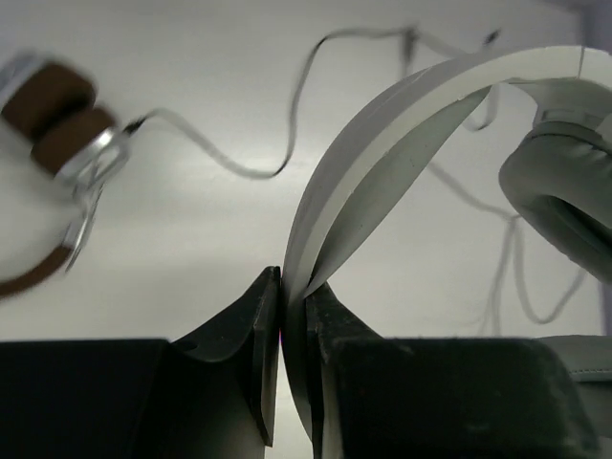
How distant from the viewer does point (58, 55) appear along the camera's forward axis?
342mm

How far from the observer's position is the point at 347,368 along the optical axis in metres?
0.04

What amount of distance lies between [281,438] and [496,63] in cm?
43.2

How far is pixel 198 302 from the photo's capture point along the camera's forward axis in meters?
0.39

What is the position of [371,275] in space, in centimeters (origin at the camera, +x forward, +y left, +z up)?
(48.3, -8.1, -5.3)

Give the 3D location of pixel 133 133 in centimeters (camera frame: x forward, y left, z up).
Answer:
(36.8, 17.3, 10.0)

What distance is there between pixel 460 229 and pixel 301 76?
0.32 metres

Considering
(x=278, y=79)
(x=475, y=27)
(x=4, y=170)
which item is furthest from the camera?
(x=475, y=27)

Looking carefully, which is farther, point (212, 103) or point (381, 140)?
point (212, 103)

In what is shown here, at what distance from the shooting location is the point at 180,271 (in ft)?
1.26

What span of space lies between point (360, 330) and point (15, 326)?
1.186ft

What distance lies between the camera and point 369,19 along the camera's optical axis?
1.629ft

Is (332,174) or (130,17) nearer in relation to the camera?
(332,174)

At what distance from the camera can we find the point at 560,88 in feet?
0.38

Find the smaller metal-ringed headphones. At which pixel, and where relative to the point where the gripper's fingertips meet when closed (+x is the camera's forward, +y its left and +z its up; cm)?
[57,110], offset (13.6, 18.8, 11.2)

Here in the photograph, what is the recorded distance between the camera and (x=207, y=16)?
402mm

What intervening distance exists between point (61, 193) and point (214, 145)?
0.15 meters

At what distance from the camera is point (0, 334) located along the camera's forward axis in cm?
31.7
